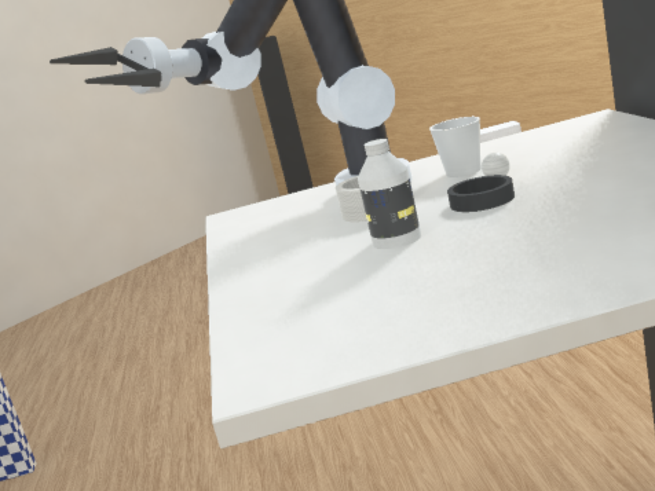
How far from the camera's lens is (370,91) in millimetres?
1306

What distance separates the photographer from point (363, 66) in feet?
4.244

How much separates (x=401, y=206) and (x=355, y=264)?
0.309 ft

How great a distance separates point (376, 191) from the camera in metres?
1.057

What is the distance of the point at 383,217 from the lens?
3.500 ft

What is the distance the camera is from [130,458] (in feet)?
8.142

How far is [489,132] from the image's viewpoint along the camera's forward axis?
2601 mm

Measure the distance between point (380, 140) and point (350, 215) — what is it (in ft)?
0.635

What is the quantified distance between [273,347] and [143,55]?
0.614m

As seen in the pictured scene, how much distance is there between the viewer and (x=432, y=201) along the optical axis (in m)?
1.244

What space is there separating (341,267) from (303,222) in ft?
0.870

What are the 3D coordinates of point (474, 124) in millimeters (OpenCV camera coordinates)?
(230, -190, 1314)

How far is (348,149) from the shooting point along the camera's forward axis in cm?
135.7

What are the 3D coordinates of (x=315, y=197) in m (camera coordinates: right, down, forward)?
(-0.020, -0.083, 1.440)

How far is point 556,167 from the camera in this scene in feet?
4.145

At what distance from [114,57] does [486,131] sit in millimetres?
1536

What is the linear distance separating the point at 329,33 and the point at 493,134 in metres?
1.416

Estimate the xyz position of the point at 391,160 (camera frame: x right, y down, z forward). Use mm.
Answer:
(81, -108, 1061)
